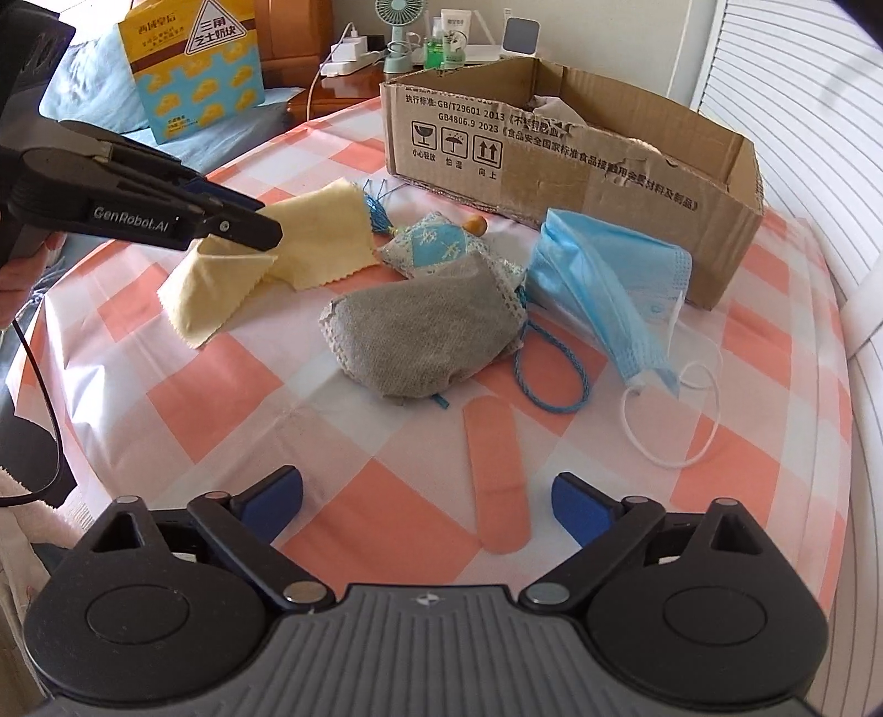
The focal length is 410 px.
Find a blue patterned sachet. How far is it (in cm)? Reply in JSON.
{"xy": [436, 243], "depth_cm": 20.6}
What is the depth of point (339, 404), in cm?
17.2
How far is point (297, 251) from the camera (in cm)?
20.4
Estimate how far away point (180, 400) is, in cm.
17.0
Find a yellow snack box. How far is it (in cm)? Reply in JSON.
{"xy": [193, 72], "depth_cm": 48.4}
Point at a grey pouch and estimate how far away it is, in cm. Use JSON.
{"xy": [425, 331], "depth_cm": 17.1}
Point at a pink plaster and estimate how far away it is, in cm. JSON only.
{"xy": [494, 475], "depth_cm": 15.5}
